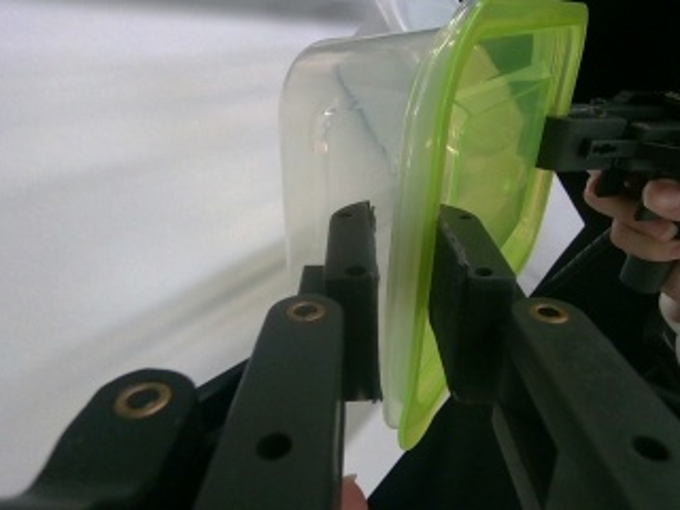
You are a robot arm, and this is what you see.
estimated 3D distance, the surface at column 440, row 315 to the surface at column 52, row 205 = 157 millimeters
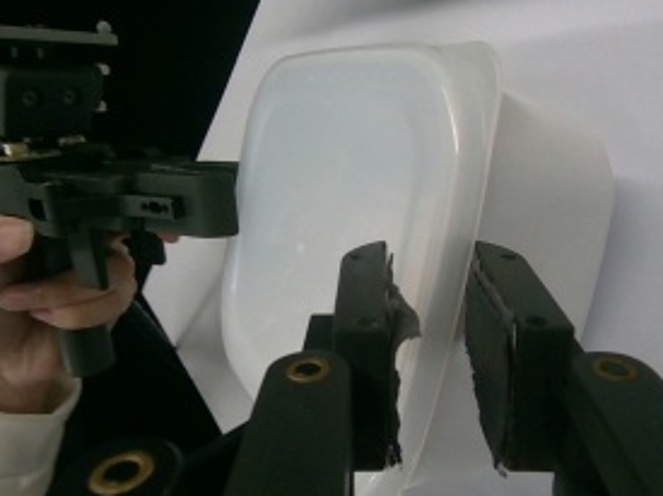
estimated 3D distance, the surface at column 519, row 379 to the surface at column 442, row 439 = 47 millimeters
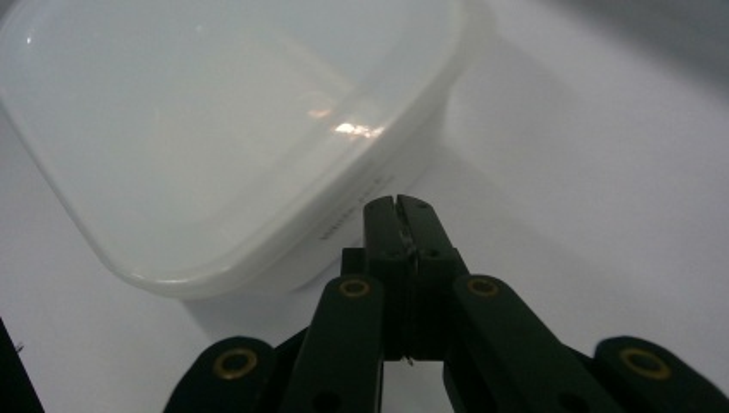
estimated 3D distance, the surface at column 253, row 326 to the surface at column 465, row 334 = 102 millimeters
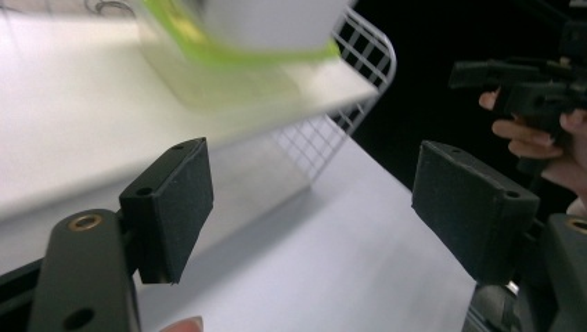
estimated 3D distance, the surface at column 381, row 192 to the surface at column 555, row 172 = 285 millimeters
